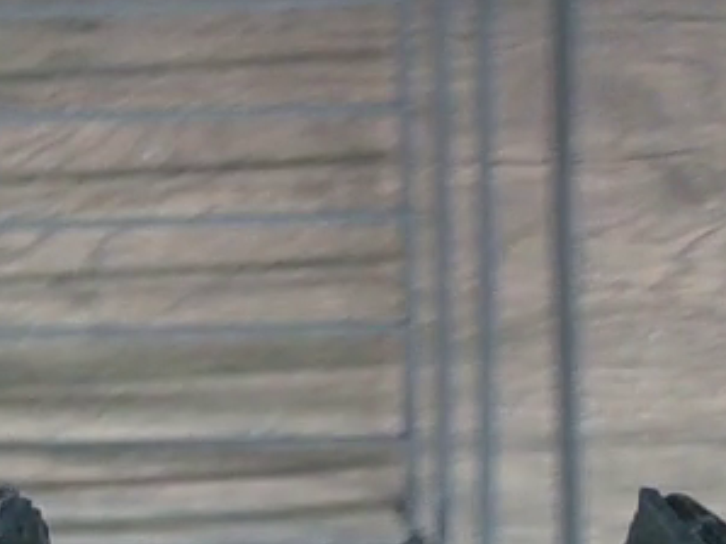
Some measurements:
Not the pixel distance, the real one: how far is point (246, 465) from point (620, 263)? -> Roughly 127 mm in a straight line.
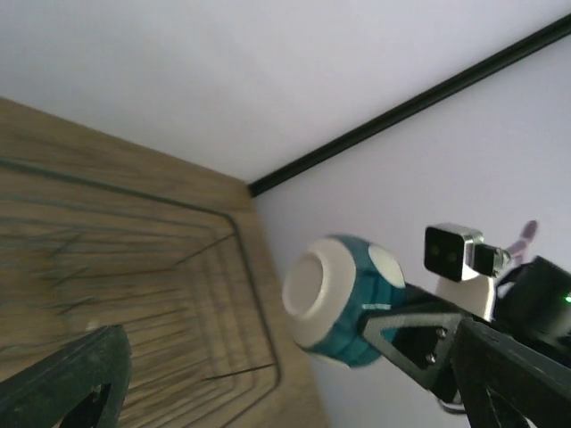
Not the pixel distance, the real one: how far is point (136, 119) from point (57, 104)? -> Roughly 104 mm in a straight line.
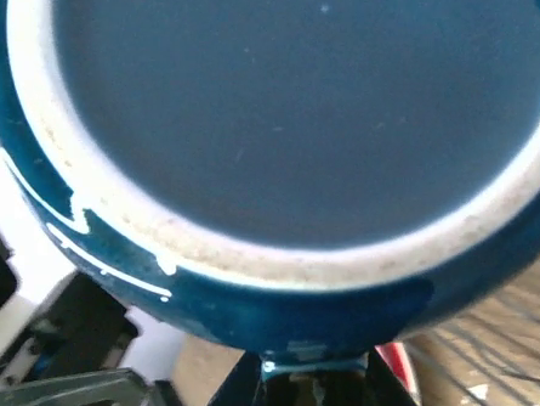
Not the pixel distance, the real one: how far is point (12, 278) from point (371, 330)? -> Roughly 262 mm in a straight line.
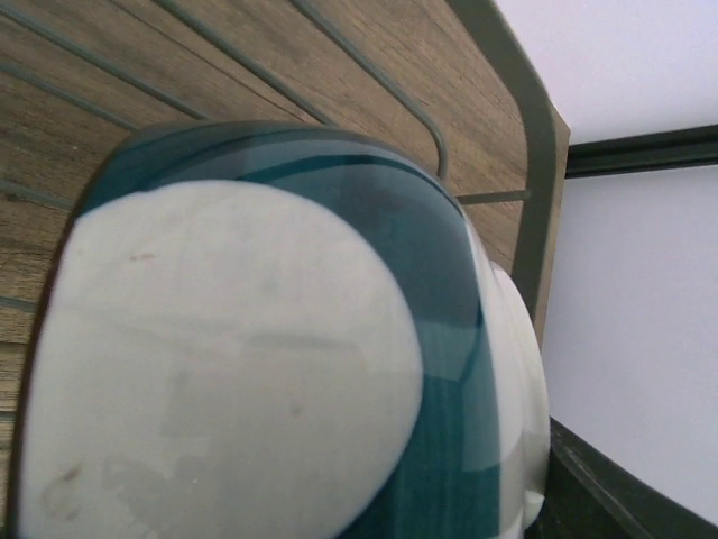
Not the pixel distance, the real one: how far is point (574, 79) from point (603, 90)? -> Roughly 31 mm in a straight line.
